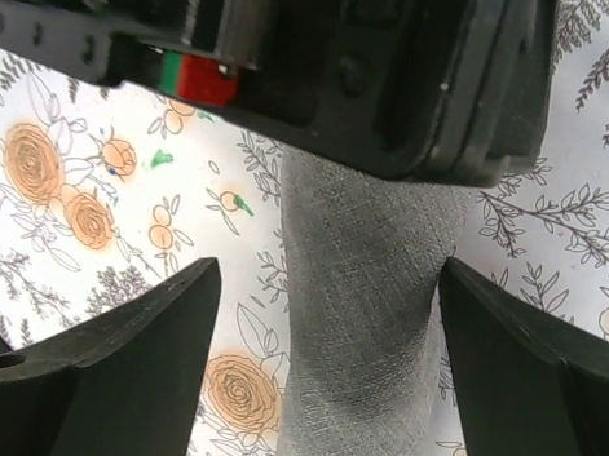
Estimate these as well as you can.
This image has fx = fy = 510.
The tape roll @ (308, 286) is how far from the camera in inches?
Not found
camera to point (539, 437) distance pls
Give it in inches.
3.1
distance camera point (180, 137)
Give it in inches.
8.0
